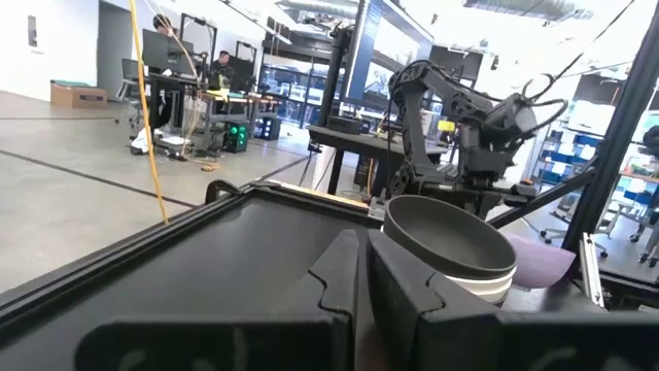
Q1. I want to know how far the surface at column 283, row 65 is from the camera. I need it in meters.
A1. 5.61

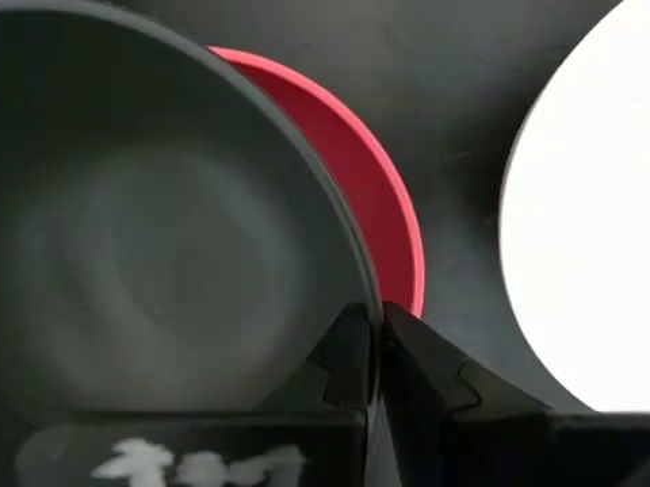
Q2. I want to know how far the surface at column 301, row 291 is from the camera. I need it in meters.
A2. 0.14

